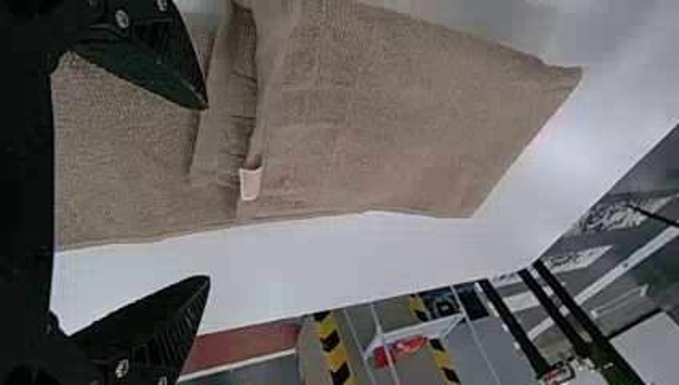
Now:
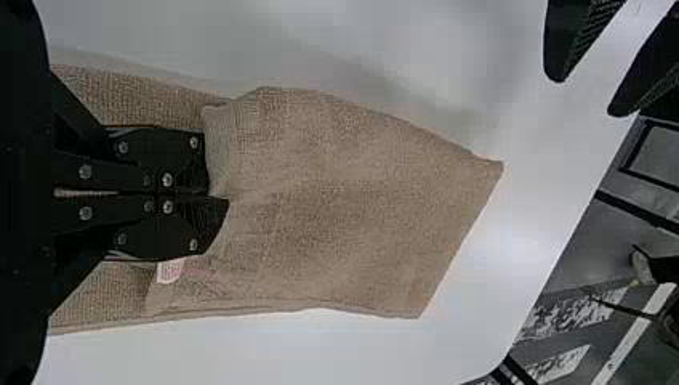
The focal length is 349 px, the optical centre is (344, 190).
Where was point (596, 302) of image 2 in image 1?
[632, 208]
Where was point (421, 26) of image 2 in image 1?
out of view
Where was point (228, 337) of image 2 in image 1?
[321, 231]
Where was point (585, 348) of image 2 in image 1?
[606, 248]
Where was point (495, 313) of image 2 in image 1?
[539, 224]
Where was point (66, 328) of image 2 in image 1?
[218, 222]
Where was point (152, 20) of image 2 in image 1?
out of view
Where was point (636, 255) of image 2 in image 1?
out of view
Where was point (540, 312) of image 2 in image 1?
hidden
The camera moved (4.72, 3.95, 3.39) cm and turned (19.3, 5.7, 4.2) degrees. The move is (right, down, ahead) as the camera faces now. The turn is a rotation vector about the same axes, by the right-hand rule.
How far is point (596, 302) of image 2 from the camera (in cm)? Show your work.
Same point in image 1: (632, 208)
Lens distortion: small
Without the rotation = (632, 208) rotated by (-19.3, -5.7, -4.2) degrees = (598, 306)
Parallax in y = 306 − 302 = 4 px, too small to triangulate
Estimated depth ≈ 302.7 cm
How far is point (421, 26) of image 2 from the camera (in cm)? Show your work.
Same point in image 1: out of view, so can't triangulate
Estimated depth ≈ 25.2 cm
